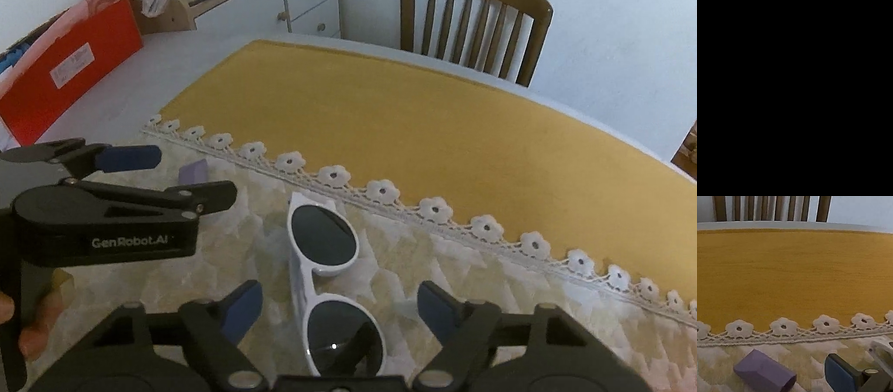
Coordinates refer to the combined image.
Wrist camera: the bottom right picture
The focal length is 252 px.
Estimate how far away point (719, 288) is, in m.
0.230
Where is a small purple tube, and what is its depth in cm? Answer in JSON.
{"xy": [765, 378], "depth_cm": 14.6}
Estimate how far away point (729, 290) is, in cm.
22.9
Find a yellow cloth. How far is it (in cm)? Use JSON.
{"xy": [814, 275], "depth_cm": 24.8}
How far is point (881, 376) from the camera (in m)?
0.095
